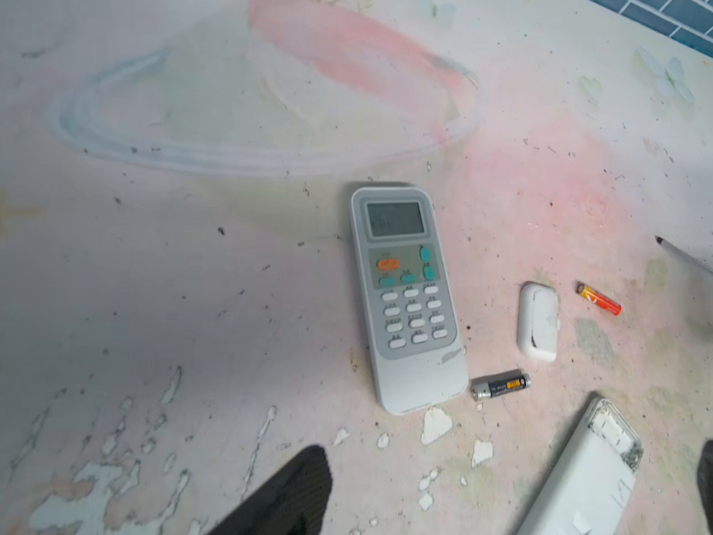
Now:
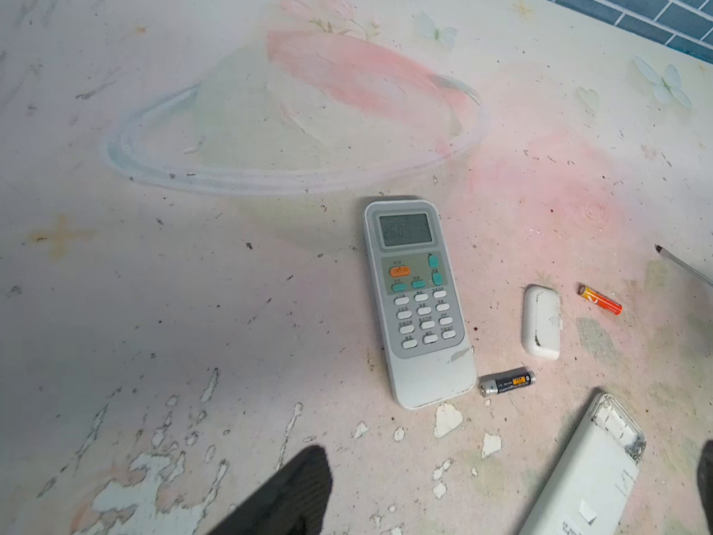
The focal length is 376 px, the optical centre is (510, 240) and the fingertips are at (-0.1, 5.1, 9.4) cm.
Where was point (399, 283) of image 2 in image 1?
[387, 277]
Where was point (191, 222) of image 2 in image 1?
[154, 203]
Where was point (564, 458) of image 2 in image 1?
[559, 466]
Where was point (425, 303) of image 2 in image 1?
[415, 300]
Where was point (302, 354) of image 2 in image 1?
[277, 352]
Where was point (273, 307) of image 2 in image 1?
[246, 300]
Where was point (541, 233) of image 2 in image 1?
[539, 227]
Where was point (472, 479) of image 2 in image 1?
[461, 489]
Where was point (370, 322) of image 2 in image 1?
[354, 318]
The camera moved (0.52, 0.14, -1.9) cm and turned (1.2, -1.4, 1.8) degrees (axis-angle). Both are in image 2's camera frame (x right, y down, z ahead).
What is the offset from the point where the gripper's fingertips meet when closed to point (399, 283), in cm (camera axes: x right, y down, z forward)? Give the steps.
In image 1: (387, 277)
Lens distortion: small
Without the rotation = (387, 277) rotated by (-1.2, 1.4, -1.8) degrees = (398, 288)
Shift in y = 288 - 283 = 5 px, too small to triangulate
Depth ≈ 25.7 cm
Right of the camera ≈ -7.5 cm
Down from the camera ≈ 2.7 cm
Offset = (right, down, depth) - fingertips = (-7.5, 2.7, 25.7) - (-0.1, 5.1, 9.4) = (-7.4, -2.4, 16.3) cm
Between the fingers? no
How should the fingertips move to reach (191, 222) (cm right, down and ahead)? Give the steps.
In image 1: (154, 203)
Lens distortion: small
Without the rotation = (154, 203) rotated by (-1.2, 1.4, -1.8) degrees = (171, 222)
Shift in x = 171 - 191 = -20 px
Pixels from centre = 171 - 510 = -339 px
Depth = (focal length · move right - pixels from centre · move ahead) / shift = (376 · 0.52 - (-339) · (-1.9)) / (-20) = (195.52 - 644.1) / (-20) = -448.58 / (-20) = 22.4 cm
Right of the camera = (x - centre x) · depth / focal length = (191 - 510) · 22.4 / 376 = -19.0 cm
Down from the camera = (y - centre y) · depth / focal length = (222 - 240) · 22.4 / 376 = -1.1 cm
Offset = (right, down, depth) - fingertips = (-19.0, -1.1, 22.4) - (-0.1, 5.1, 9.4) = (-18.9, -6.2, 13.0) cm
Between the fingers? no
